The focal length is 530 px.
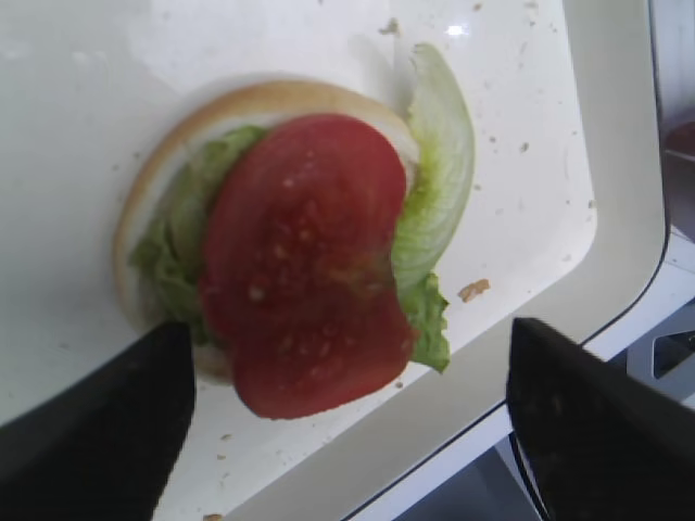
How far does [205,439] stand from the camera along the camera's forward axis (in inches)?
6.98

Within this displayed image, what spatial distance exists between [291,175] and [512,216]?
0.104 metres

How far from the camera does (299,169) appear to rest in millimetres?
124

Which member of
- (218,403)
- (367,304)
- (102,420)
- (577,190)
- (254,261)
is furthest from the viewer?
(577,190)

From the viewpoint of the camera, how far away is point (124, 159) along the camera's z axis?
13.4cm

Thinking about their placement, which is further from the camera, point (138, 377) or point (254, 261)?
point (254, 261)

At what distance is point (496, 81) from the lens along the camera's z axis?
0.561 feet

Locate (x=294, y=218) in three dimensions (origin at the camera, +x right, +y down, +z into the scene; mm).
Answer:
(-13, -4, 127)

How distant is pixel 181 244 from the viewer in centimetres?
12.0

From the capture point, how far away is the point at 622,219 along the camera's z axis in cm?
20.8

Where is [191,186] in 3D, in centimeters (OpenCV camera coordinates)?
(-3.4, -1.1, 11.5)

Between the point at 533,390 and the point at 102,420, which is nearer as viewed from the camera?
the point at 102,420

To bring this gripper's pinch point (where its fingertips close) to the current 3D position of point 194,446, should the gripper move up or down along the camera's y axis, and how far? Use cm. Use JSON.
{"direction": "down", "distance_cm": 4.2}

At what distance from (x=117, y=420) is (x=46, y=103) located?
0.261 ft

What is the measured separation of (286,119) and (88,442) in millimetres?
82

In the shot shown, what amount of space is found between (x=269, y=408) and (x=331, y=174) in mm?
67

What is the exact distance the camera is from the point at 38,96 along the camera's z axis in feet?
0.399

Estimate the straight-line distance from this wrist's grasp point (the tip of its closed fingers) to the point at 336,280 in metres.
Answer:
0.024

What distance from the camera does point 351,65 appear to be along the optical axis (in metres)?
0.148

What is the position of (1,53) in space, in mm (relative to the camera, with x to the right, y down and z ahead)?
(-75, -39, 116)

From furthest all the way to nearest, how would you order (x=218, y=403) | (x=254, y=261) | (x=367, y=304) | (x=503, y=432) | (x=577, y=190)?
1. (x=503, y=432)
2. (x=577, y=190)
3. (x=218, y=403)
4. (x=367, y=304)
5. (x=254, y=261)

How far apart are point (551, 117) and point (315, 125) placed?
3.91 inches

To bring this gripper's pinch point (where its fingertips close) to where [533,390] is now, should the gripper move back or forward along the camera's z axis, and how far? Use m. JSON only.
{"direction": "back", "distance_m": 0.022}

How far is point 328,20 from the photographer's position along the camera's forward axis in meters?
0.141

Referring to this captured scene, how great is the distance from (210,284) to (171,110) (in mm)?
46

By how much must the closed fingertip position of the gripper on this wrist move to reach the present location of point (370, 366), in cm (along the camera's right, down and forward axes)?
(0.6, 1.1, 3.6)

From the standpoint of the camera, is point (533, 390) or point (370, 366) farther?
point (370, 366)
